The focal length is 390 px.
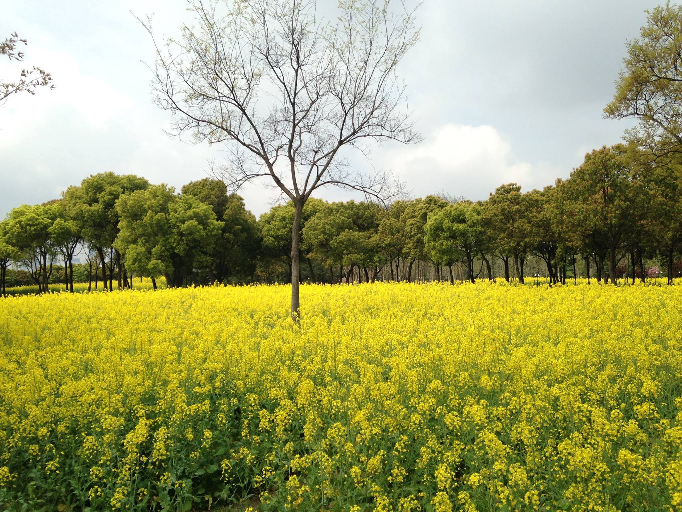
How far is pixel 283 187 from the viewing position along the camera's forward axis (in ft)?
47.2

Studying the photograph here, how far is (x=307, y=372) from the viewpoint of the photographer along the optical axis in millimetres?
7570

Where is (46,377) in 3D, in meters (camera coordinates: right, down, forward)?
(-6.44, 2.64, 8.45)

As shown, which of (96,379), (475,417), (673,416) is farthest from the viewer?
(96,379)

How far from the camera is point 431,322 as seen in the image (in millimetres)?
12148

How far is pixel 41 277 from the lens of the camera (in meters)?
62.0

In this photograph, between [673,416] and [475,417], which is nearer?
[475,417]

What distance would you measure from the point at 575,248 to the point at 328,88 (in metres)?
31.8

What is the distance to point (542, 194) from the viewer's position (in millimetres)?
38281

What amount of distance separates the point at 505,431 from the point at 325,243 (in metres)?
39.8

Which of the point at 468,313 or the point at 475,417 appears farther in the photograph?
the point at 468,313

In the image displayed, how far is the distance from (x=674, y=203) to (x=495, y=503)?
32.0 metres

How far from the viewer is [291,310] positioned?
14664 mm

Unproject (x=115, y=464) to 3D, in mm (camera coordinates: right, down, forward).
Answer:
(-3196, 2946, 5469)

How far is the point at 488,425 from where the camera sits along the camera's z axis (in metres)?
4.97

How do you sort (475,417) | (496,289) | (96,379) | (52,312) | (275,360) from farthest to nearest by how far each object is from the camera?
(496,289) > (52,312) > (275,360) > (96,379) > (475,417)

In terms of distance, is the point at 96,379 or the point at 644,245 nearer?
the point at 96,379

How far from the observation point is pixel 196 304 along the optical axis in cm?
1956

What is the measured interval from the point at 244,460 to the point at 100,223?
139 ft

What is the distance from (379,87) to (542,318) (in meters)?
9.74

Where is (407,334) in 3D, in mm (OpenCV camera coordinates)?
(1771, 2101, 10359)

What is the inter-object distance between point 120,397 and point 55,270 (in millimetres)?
72882

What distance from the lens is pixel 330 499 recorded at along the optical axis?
15.8 feet
